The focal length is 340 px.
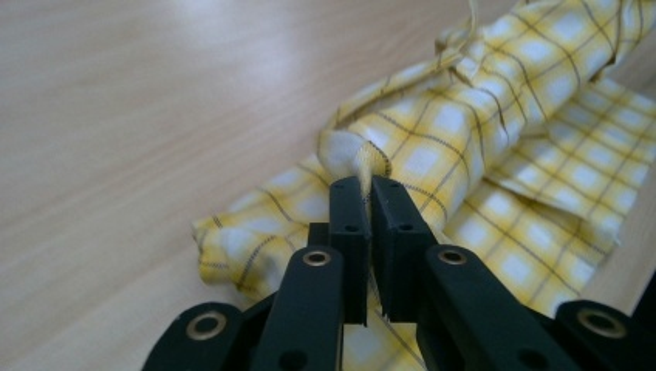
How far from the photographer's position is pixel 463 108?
178 mm

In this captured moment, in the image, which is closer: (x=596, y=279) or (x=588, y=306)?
(x=588, y=306)

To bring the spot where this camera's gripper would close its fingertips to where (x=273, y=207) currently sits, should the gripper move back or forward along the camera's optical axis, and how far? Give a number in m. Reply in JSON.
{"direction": "forward", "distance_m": 0.080}

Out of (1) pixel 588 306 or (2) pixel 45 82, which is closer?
(1) pixel 588 306

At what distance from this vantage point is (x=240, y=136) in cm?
23.8

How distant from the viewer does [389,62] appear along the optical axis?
301 millimetres

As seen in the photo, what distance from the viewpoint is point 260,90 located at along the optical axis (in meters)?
0.269

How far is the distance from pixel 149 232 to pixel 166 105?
4.31 inches

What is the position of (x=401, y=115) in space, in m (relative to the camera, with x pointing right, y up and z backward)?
(0.040, 0.039, -0.185)

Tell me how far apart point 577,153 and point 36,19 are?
0.479m

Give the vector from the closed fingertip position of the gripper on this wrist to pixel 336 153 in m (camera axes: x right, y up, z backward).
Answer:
(-0.006, 0.023, -0.050)

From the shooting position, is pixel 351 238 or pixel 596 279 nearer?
pixel 351 238

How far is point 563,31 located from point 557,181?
95mm

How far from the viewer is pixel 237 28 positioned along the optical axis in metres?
0.322

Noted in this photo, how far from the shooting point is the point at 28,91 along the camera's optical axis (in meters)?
0.254

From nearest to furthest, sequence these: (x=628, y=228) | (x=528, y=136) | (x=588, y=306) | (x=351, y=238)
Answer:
(x=588, y=306) → (x=351, y=238) → (x=628, y=228) → (x=528, y=136)

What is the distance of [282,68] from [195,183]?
13.2 cm

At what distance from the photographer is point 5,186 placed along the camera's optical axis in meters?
0.203

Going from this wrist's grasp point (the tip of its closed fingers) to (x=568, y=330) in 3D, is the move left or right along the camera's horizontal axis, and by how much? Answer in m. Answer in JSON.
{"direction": "right", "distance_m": 0.030}

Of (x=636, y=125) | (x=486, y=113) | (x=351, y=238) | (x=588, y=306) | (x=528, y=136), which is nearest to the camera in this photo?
(x=588, y=306)

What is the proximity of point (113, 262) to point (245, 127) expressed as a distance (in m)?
0.119

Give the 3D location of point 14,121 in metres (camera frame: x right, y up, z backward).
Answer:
(-0.222, 0.046, -0.236)

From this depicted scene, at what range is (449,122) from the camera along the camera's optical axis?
0.571ft

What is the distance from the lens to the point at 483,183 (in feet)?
0.725

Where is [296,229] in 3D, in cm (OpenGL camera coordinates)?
(-1.7, -2.4, -18.2)

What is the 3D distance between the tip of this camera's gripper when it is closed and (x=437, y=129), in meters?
0.085

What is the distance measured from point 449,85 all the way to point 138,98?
225 mm
